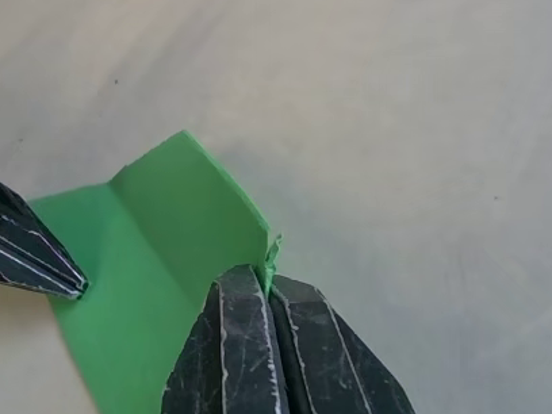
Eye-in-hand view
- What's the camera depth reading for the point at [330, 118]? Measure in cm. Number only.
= 14.3
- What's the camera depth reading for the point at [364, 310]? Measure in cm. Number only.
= 11.3
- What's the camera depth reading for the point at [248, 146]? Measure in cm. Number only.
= 15.1
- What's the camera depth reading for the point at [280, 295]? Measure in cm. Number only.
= 8.3
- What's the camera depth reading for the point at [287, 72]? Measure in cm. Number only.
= 15.9
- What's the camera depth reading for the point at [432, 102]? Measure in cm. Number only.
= 13.2
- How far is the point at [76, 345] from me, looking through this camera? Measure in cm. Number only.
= 14.0
